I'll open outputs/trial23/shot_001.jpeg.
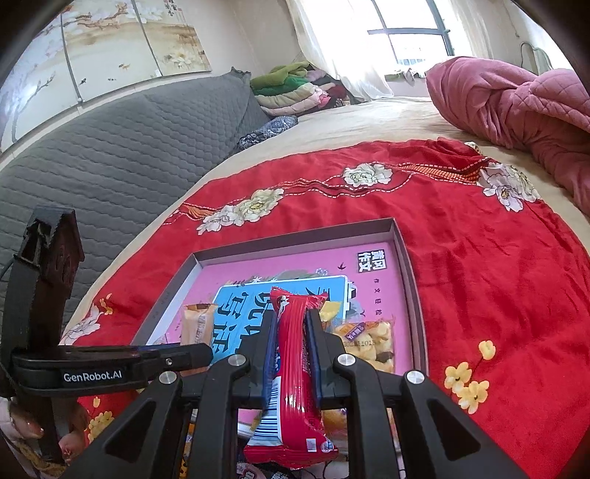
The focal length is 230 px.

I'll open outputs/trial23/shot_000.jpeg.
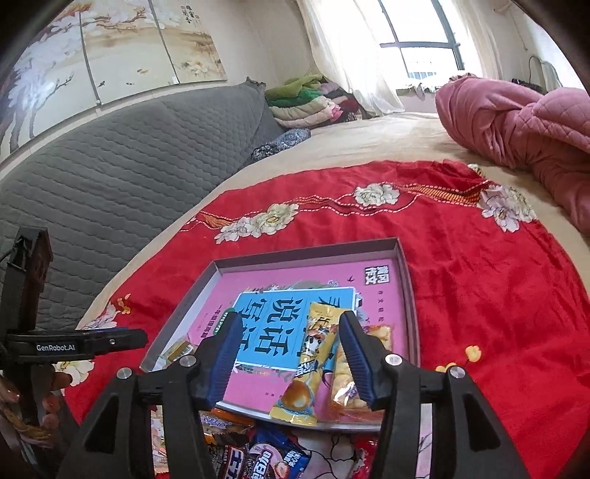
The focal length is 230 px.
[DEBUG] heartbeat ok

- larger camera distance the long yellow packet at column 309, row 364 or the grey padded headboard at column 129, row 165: grey padded headboard
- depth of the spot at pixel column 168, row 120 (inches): 31.0
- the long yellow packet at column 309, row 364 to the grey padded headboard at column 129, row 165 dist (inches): 35.0
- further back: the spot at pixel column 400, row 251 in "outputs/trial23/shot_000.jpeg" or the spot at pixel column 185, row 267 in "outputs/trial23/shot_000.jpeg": spot at pixel column 185, row 267 in "outputs/trial23/shot_000.jpeg"
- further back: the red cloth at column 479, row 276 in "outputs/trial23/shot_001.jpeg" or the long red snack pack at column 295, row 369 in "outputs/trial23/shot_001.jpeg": red cloth
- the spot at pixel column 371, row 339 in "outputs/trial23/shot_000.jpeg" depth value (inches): 3.5
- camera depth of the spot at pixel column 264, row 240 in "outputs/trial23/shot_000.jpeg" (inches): 16.6
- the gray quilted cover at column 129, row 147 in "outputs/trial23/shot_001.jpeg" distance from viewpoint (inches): 24.7
